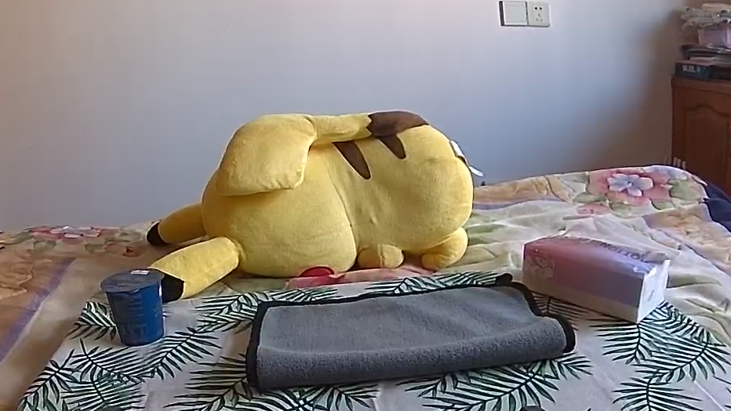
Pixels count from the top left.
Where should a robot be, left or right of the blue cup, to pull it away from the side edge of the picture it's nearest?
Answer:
right
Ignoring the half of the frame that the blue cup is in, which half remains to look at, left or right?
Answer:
right
